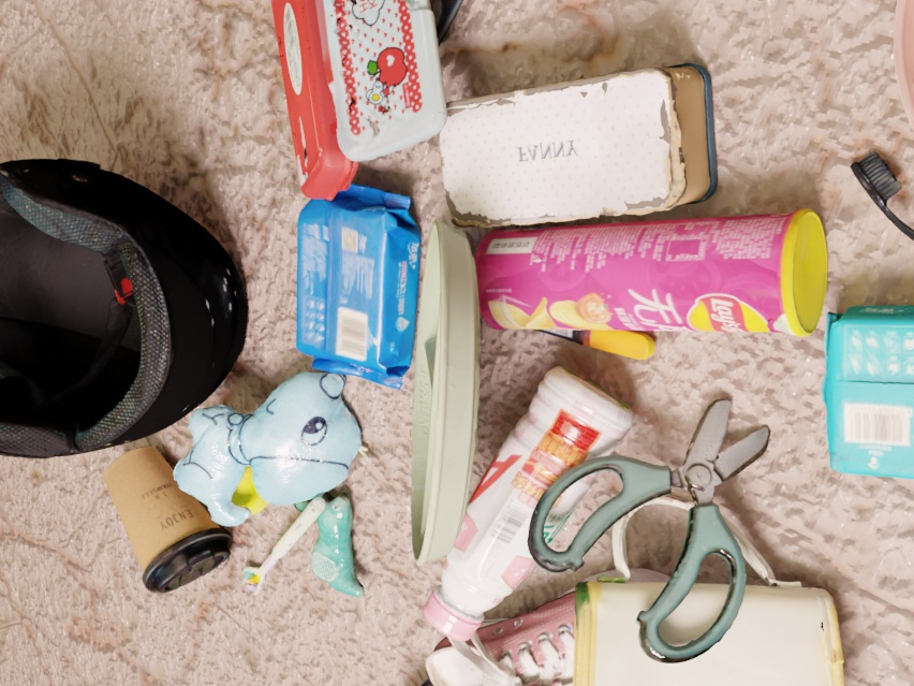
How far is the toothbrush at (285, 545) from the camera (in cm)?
89.6
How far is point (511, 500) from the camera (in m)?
0.640
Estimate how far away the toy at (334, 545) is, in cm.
87.3
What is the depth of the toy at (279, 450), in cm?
83.6
